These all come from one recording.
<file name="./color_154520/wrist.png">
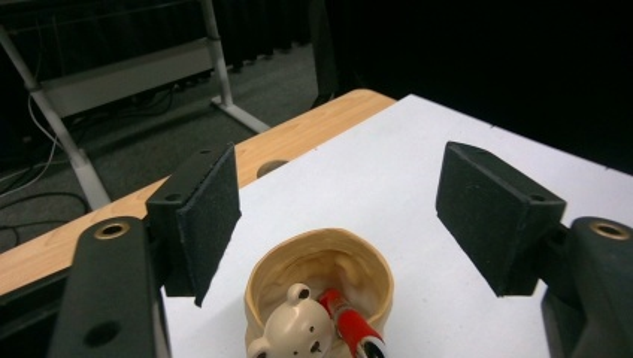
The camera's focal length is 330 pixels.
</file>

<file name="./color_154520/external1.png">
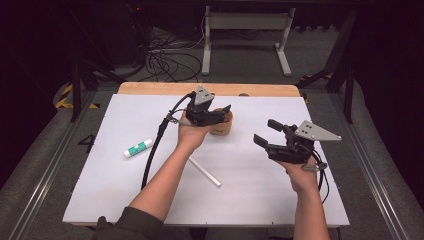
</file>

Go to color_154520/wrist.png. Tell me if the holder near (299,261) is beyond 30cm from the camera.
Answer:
no
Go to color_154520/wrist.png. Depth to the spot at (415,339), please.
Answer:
~21.8cm
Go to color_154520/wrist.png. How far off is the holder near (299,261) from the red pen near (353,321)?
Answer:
~8.4cm
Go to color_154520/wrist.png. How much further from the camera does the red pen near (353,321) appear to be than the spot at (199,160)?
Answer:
~2.1cm
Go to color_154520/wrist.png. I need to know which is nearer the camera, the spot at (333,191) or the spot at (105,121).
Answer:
the spot at (333,191)
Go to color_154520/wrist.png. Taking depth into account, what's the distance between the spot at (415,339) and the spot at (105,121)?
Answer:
~204.0cm
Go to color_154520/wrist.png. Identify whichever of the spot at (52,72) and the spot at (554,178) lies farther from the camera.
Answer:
the spot at (52,72)
